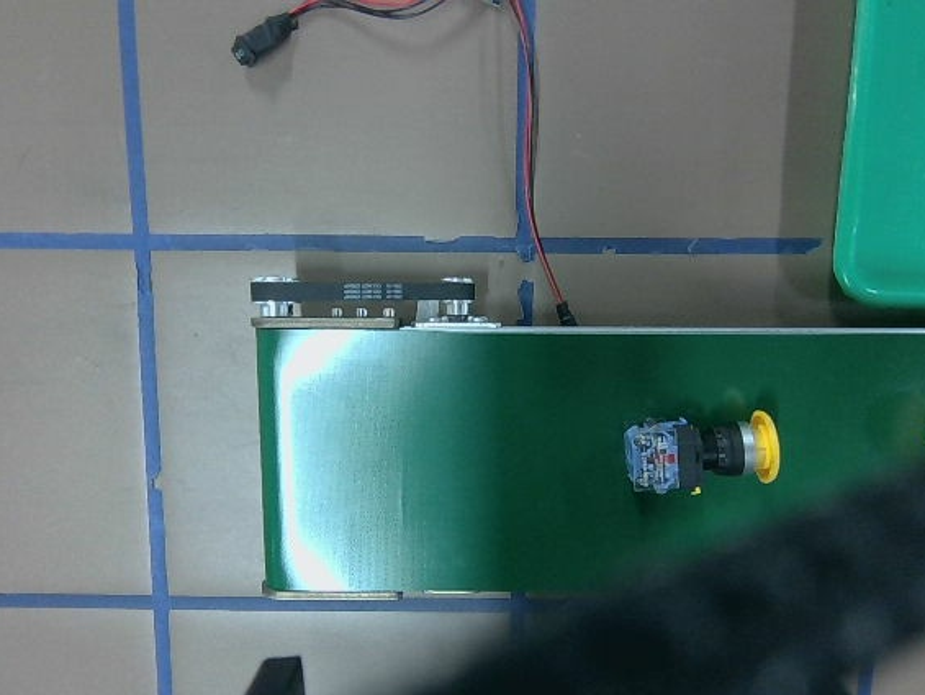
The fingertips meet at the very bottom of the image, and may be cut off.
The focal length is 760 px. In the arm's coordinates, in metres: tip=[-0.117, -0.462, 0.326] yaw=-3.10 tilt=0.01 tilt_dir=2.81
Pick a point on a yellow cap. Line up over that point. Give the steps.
Yellow cap: pixel (768, 449)
Where the gripper would land: (490, 444)
Gap right in the picture: about 0.149 m
Gap up in the picture: about -0.003 m
Picture right, in the arm's axes = (cos(yaw), sin(yaw)) = (cos(-3.10), sin(-3.10)) = (-0.999, -0.042)
Picture up, in the arm's axes = (-sin(yaw), cos(yaw)) = (0.042, -0.999)
Move = gap right * picture right + gap up * picture up = 0.149 * (-0.999, -0.042) + (-0.003) * (0.042, -0.999) = (-0.149, -0.003) m
Target = tip + move = (-0.117, -0.462) + (-0.149, -0.003) = (-0.266, -0.465) m
Length of the move = sqrt((-0.149)^2 + (-0.003)^2) = 0.149 m
Lined up before the move (within 0.02 m)? 0.149 >= 0.02, so no
